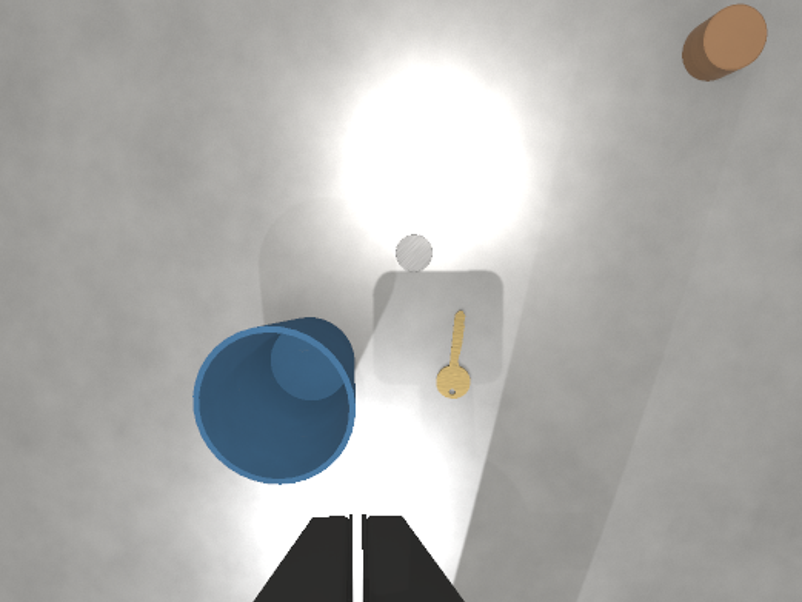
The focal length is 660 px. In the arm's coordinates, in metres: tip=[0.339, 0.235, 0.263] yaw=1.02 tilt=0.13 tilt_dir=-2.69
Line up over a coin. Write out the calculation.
Coin: pixel (414, 253)
Spot straight below the gripper: (406, 327)
Offset right in the image ≈ 0.005 m
Offset up in the image ≈ 0.044 m
Image right, in the arm's axes = (cos(yaw), sin(yaw)) = (cos(1.02), sin(1.02)) = (0.523, 0.852)
Image up, in the arm's axes = (-sin(yaw), cos(yaw)) = (-0.852, 0.523)
Move = offset right × image right + offset up × image up = 0.005 × (0.523, 0.852) + 0.044 × (-0.852, 0.523) = (-0.035, 0.027) m
Goal = tip + move = (0.339, 0.235) + (-0.035, 0.027) = (0.304, 0.262) m
Length of the move = √((-0.035)² + 0.027²) = 0.044 m
Lined up to begin with (within 0.02 m)? 0.044 ≥ 0.02, so no
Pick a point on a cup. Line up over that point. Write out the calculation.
Cup: pixel (277, 399)
Spot straight below the gripper: (406, 327)
Offset right in the image ≈ -0.076 m
Offset up in the image ≈ -0.043 m
Image right, in the arm's axes = (cos(yaw), sin(yaw)) = (cos(1.02), sin(1.02)) = (0.523, 0.852)
Image up, in the arm's axes = (-sin(yaw), cos(yaw)) = (-0.852, 0.523)
Move = offset right × image right + offset up × image up = -0.076 × (0.523, 0.852) + (-0.043) × (-0.852, 0.523) = (-0.003, -0.087) m
Goal = tip + move = (0.339, 0.235) + (-0.003, -0.087) = (0.336, 0.148) m
Length of the move = √((-0.003)² + (-0.087)²) = 0.087 m
Lined up to begin with (within 0.02 m)? 0.087 ≥ 0.02, so no
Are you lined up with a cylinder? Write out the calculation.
Cylinder: pixel (724, 42)
Spot straight below the gripper: (406, 327)
Offset right in the image ≈ 0.155 m
Offset up in the image ≈ 0.149 m
Image right, in the arm's axes = (cos(yaw), sin(yaw)) = (cos(1.02), sin(1.02)) = (0.523, 0.852)
Image up, in the arm's axes = (-sin(yaw), cos(yaw)) = (-0.852, 0.523)
Move = offset right × image right + offset up × image up = 0.155 × (0.523, 0.852) + 0.149 × (-0.852, 0.523) = (-0.046, 0.210) m
Goal = tip + move = (0.339, 0.235) + (-0.046, 0.210) = (0.293, 0.445) m
Length of the move = √((-0.046)² + 0.210²) = 0.215 m
Lined up (within 0.02 m)? 0.215 ≥ 0.02, so no
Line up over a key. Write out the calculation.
Key: pixel (453, 370)
Spot straight below the gripper: (406, 327)
Offset right in the image ≈ 0.030 m
Offset up in the image ≈ -0.025 m
Image right, in the arm's axes = (cos(yaw), sin(yaw)) = (cos(1.02), sin(1.02)) = (0.523, 0.852)
Image up, in the arm's axes = (-sin(yaw), cos(yaw)) = (-0.852, 0.523)
Move = offset right × image right + offset up × image up = 0.030 × (0.523, 0.852) + (-0.025) × (-0.852, 0.523) = (0.037, 0.012) m
Goal = tip + move = (0.339, 0.235) + (0.037, 0.012) = (0.376, 0.247) m
Length of the move = √(0.037² + 0.012²) = 0.039 m
Lined up to begin with (within 0.02 m)? 0.039 ≥ 0.02, so no
